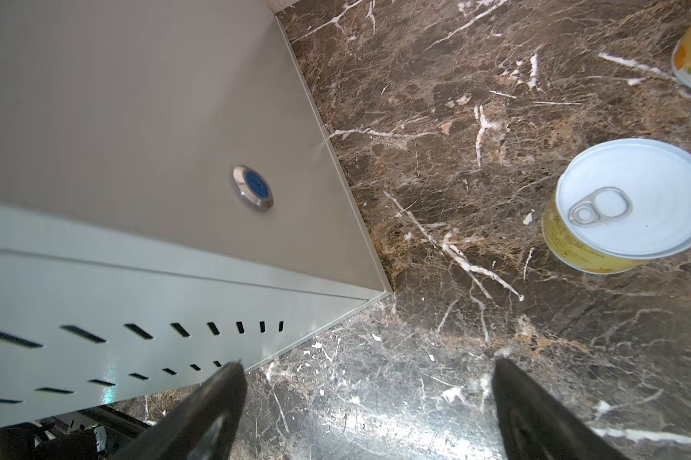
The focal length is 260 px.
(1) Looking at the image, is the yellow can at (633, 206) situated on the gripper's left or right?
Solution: Right.
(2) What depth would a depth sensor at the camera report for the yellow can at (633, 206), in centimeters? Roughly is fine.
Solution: 16 centimeters.
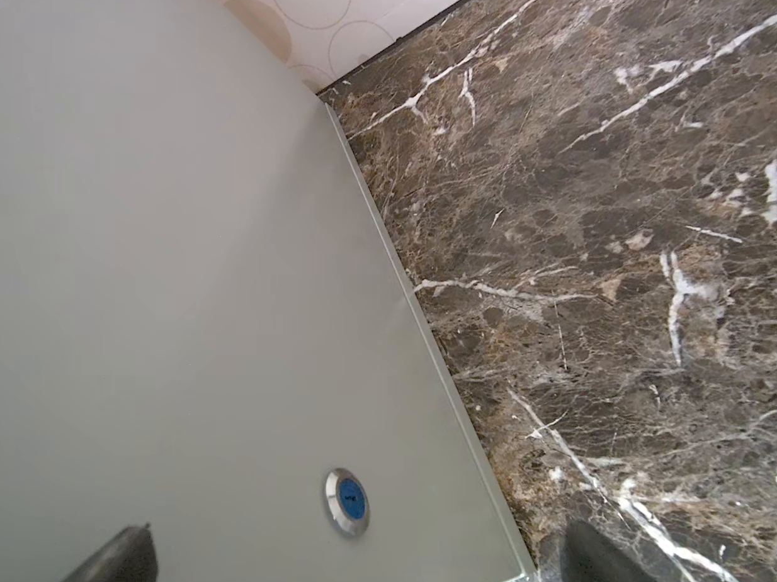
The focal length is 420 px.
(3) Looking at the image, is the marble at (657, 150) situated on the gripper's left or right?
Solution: Right.
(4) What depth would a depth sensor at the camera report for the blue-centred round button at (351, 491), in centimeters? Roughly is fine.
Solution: 18 centimeters.
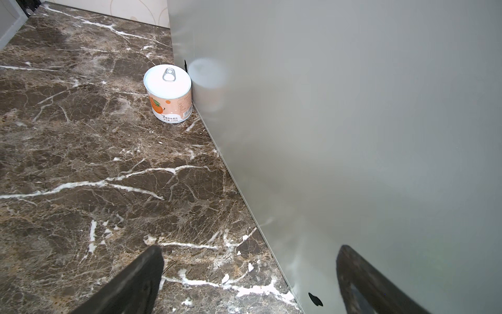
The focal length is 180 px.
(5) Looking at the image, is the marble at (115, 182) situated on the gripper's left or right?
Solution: Left.
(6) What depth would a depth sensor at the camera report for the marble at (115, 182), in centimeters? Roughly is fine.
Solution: 27 centimeters.
